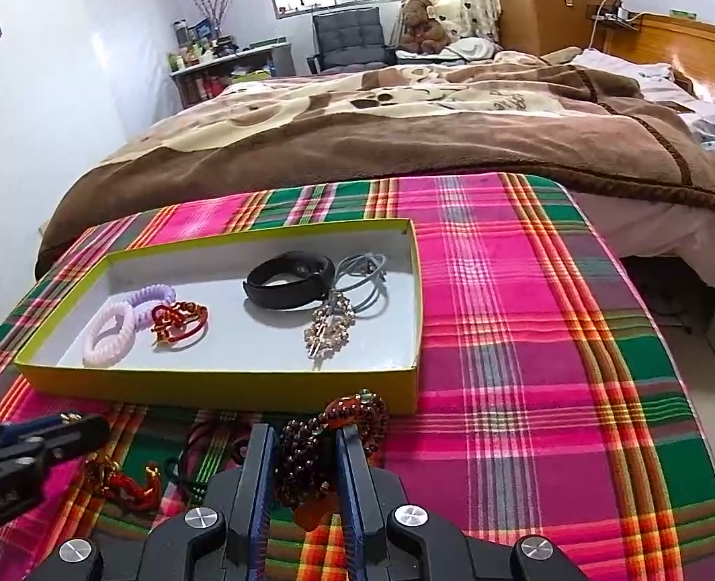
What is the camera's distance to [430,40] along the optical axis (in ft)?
7.515

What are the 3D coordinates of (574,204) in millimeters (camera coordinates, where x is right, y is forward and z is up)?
(218, 369, 89)

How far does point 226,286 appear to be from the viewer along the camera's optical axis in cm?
31.6

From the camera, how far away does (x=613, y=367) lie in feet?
0.672

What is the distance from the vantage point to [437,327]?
25.3 centimetres

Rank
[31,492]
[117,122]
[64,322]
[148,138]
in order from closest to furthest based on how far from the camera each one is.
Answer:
[31,492] → [64,322] → [148,138] → [117,122]

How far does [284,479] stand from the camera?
108 millimetres

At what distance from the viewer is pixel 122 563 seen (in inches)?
2.15

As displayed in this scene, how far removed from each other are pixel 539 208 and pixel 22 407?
1.565 ft

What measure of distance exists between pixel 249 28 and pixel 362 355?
307.7cm

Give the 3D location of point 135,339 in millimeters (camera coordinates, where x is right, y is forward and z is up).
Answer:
(-165, 277, -34)

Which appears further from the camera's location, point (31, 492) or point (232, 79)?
point (232, 79)

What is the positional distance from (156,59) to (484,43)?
2106 millimetres

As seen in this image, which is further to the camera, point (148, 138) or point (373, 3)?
point (373, 3)

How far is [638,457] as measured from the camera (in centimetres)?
15.9

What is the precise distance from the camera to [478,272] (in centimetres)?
29.6

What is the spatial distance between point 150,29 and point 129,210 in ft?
7.106

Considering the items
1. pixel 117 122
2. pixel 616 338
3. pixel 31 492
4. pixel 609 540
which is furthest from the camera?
pixel 117 122

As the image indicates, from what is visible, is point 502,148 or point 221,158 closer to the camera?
point 502,148

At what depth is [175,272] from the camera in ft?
1.113

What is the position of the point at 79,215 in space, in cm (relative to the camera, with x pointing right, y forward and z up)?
(-62.4, 78.2, 19.0)

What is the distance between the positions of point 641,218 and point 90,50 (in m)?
2.393

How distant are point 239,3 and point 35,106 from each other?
1777 millimetres
